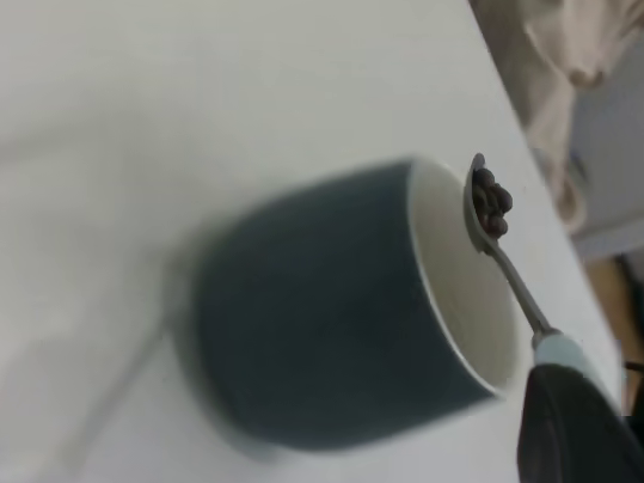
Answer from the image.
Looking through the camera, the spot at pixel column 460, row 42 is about 65 cm away.
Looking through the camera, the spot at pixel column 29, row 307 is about 20 cm away.
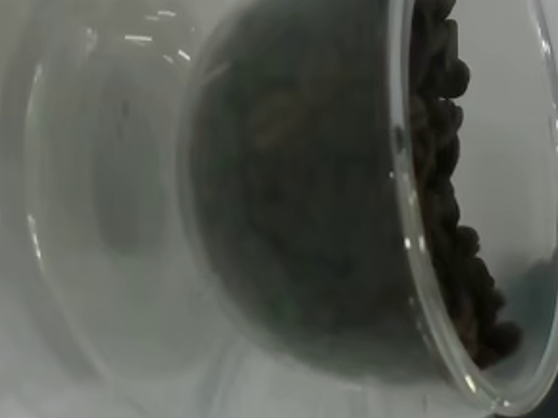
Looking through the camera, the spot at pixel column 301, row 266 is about 19 cm away.
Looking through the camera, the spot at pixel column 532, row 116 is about 25 cm away.
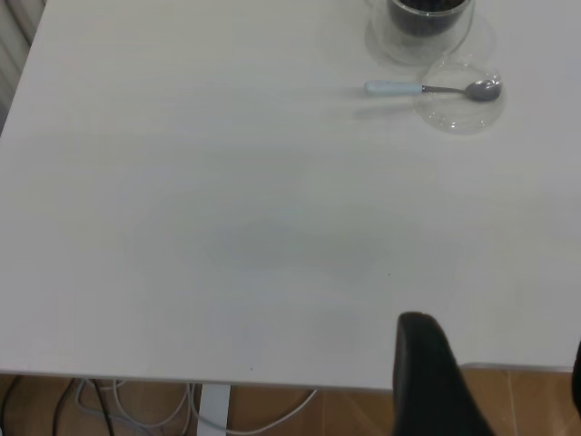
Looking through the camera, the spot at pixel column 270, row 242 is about 51 cm away.
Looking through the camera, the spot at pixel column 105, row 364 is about 46 cm away.
